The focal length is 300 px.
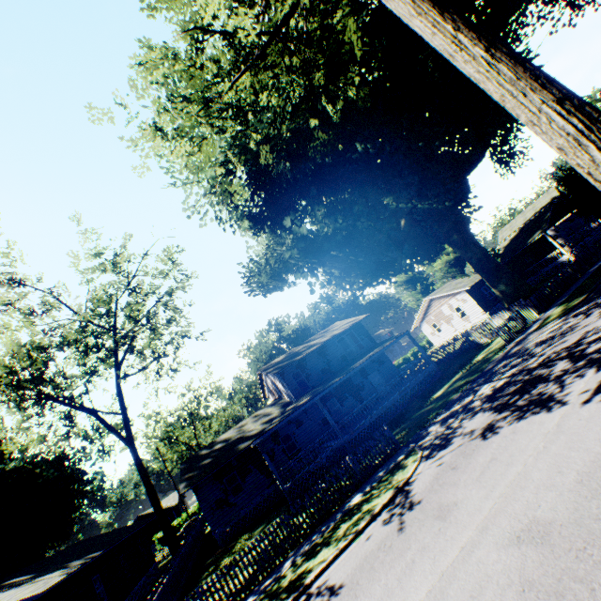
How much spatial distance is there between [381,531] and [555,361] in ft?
30.6

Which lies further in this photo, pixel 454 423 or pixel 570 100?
pixel 454 423

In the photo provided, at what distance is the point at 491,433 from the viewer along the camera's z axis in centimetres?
995

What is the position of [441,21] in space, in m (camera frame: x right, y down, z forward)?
(2.39, -4.73, 5.09)

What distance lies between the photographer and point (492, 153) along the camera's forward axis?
30.6 meters

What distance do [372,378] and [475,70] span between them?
26.6 meters

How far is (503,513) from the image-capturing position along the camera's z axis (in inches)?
252

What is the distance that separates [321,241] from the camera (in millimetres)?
19734

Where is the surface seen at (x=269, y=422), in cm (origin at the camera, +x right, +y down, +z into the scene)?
(-256, 1021, 2522)

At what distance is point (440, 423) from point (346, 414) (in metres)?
13.5

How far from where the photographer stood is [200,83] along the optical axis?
9.25m

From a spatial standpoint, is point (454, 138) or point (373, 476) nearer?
point (373, 476)

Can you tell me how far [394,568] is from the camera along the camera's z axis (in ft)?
23.3

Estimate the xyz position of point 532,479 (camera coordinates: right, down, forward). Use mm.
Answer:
(5209, 4009, 6734)

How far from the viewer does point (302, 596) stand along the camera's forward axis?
28.5 feet

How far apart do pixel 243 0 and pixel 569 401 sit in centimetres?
1751

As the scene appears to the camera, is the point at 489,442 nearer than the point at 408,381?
Yes

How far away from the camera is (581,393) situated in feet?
28.0

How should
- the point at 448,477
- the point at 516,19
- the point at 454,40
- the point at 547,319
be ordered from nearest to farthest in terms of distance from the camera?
the point at 454,40 < the point at 448,477 < the point at 547,319 < the point at 516,19

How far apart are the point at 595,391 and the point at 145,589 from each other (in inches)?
1313

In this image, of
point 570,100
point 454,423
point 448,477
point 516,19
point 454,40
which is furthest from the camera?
point 516,19

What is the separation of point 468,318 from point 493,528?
33942 mm

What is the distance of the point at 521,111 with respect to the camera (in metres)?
4.59
